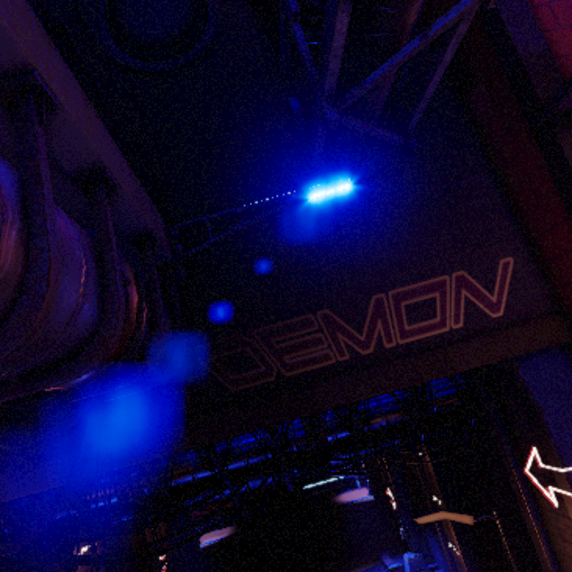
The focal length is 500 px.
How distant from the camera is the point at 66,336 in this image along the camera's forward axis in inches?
166

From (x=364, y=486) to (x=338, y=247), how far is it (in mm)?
39830

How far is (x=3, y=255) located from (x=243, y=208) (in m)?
5.80

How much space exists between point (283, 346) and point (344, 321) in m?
1.24

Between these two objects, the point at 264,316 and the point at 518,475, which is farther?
the point at 518,475

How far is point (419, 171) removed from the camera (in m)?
10.4

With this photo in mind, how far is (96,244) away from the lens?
16.4 feet

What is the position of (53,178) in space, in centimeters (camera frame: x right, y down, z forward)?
(-234, -108, 483)

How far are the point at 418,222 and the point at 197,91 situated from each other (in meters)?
5.57

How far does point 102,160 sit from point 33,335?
7.09 ft

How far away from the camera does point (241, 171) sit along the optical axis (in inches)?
410

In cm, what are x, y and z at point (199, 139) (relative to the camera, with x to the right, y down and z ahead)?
(-192, -315, 1064)

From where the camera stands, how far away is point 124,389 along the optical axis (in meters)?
7.83

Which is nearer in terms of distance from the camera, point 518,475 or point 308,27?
point 308,27

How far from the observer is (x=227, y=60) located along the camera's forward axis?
11.2m

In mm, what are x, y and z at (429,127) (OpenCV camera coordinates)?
(2917, -3315, 10719)

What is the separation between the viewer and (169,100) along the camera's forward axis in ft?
35.8

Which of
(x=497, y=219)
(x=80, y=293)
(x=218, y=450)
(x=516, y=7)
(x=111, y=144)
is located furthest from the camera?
(x=218, y=450)

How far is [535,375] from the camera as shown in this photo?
9.60 m

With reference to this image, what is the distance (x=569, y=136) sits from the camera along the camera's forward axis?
8.12 metres

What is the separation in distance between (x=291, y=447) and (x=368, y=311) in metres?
4.99

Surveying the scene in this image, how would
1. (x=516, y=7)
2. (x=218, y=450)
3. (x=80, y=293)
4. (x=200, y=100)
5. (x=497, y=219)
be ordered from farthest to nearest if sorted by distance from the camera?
(x=218, y=450) > (x=200, y=100) > (x=497, y=219) > (x=516, y=7) > (x=80, y=293)

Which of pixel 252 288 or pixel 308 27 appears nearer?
pixel 252 288
